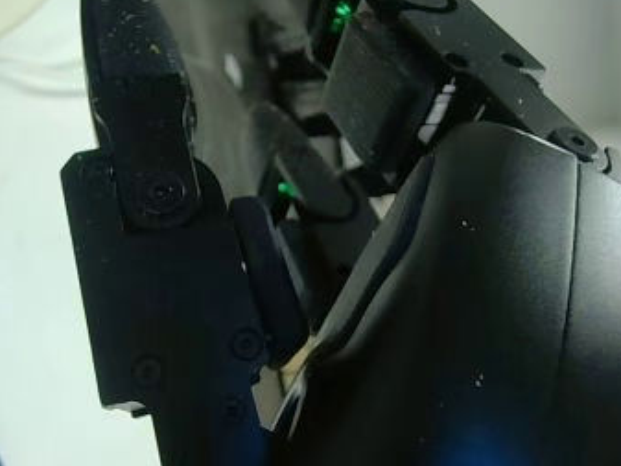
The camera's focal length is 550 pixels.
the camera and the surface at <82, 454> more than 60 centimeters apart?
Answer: no
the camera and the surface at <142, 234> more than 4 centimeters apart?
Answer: yes
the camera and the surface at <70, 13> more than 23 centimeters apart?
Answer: yes
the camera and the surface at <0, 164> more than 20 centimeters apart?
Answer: yes
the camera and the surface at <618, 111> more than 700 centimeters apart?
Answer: no
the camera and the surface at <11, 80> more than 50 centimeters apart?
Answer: no
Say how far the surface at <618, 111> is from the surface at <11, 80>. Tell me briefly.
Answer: ~368.4 centimeters
